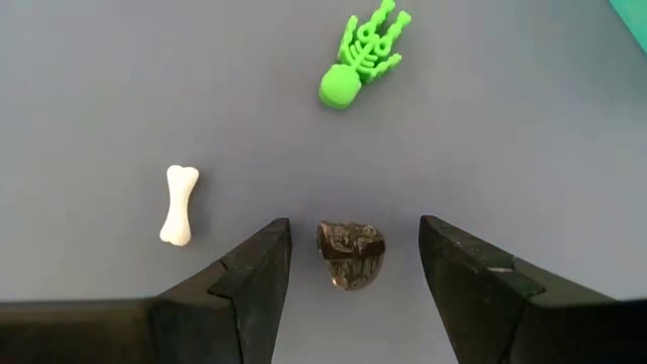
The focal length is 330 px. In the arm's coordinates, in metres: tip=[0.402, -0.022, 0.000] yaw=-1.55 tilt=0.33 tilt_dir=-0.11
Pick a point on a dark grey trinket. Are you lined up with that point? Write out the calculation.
Dark grey trinket: at (352, 252)
Spot straight below the gripper: (353, 237)
Gap right in the image ≈ -0.001 m
Gap up in the image ≈ -0.002 m
Image right, in the arm's axes = (cos(yaw), sin(yaw)) = (cos(-1.55), sin(-1.55)) = (0.021, -1.000)
Image up, in the arm's axes = (-sin(yaw), cos(yaw)) = (1.000, 0.021)
Move = gap right · image right + gap up · image up = -0.001 · (0.021, -1.000) + (-0.002) · (1.000, 0.021) = (-0.002, 0.001) m
Target = tip + move = (0.402, -0.022) + (-0.002, 0.001) = (0.400, -0.021) m
Distance to move = √((-0.002)² + 0.001²) = 0.002 m
Lined up (within 0.02 m)? 0.002 < 0.02, so yes
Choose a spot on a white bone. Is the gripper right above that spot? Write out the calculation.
White bone: at (178, 205)
Spot straight below the gripper: (353, 237)
Gap right in the image ≈ -0.055 m
Gap up in the image ≈ 0.011 m
Image right, in the arm's axes = (cos(yaw), sin(yaw)) = (cos(-1.55), sin(-1.55)) = (0.021, -1.000)
Image up, in the arm's axes = (-sin(yaw), cos(yaw)) = (1.000, 0.021)
Move = gap right · image right + gap up · image up = -0.055 · (0.021, -1.000) + 0.011 · (1.000, 0.021) = (0.010, 0.055) m
Target = tip + move = (0.402, -0.022) + (0.010, 0.055) = (0.412, 0.033) m
Distance to move = √(0.010² + 0.055²) = 0.056 m
Lined up (within 0.02 m)? 0.056 ≥ 0.02, so no
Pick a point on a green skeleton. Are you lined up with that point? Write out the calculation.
Green skeleton: at (365, 56)
Spot straight below the gripper: (353, 237)
Gap right in the image ≈ 0.002 m
Gap up in the image ≈ 0.056 m
Image right, in the arm's axes = (cos(yaw), sin(yaw)) = (cos(-1.55), sin(-1.55)) = (0.021, -1.000)
Image up, in the arm's axes = (-sin(yaw), cos(yaw)) = (1.000, 0.021)
Move = gap right · image right + gap up · image up = 0.002 · (0.021, -1.000) + 0.056 · (1.000, 0.021) = (0.056, -0.001) m
Target = tip + move = (0.402, -0.022) + (0.056, -0.001) = (0.458, -0.023) m
Distance to move = √(0.056² + (-0.001)²) = 0.056 m
Lined up (within 0.02 m)? 0.056 ≥ 0.02, so no
